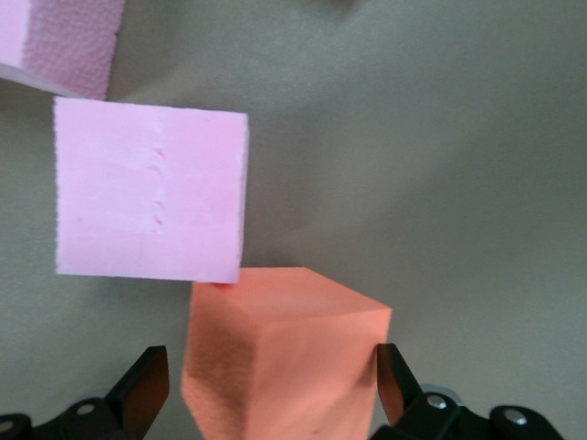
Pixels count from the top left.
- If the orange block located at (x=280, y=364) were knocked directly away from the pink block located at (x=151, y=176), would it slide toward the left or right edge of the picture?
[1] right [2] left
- 1
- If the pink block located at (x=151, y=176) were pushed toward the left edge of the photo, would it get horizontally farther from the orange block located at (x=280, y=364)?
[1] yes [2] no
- 1
